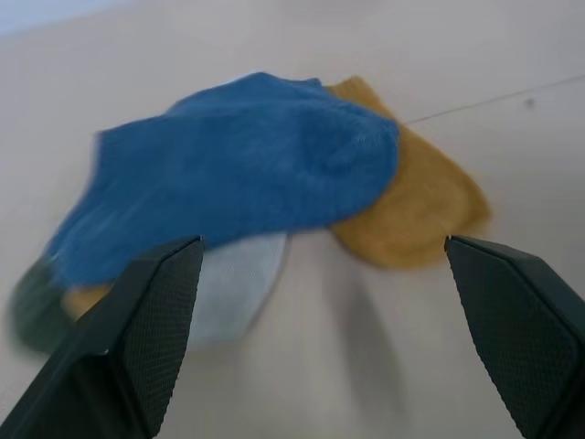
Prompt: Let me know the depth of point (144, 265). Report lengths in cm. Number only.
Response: 7.6

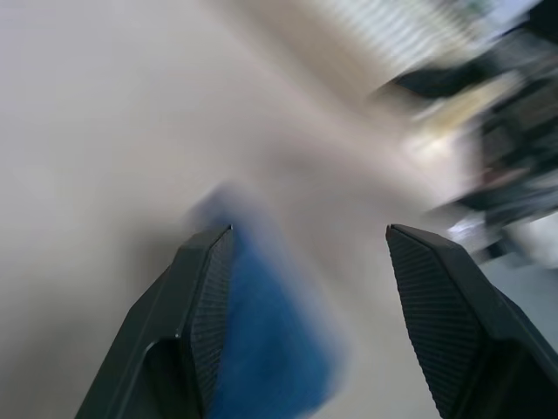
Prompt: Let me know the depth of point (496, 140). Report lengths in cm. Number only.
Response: 18.7

